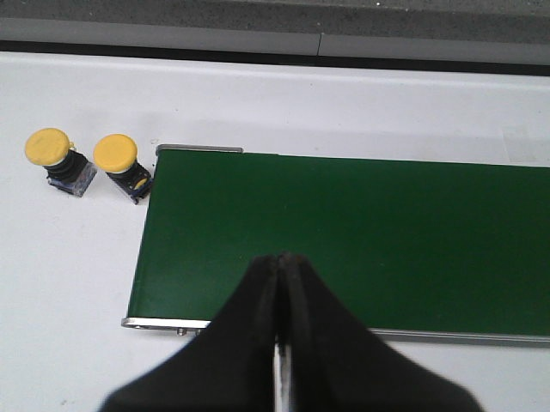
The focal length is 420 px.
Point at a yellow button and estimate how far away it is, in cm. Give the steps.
Pixel: (115, 152)
Endpoints: (101, 167), (130, 138)
Span in the image = sqrt((130 - 101)**2 + (167 - 138)**2) = 41 px
True span ~ 3.6 cm
Distance = focal length * true span / span in the image = 420 * 3.6 / 41 = 36.9 cm
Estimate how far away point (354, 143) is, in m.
0.47
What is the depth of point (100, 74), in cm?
50.2
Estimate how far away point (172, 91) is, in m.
0.49
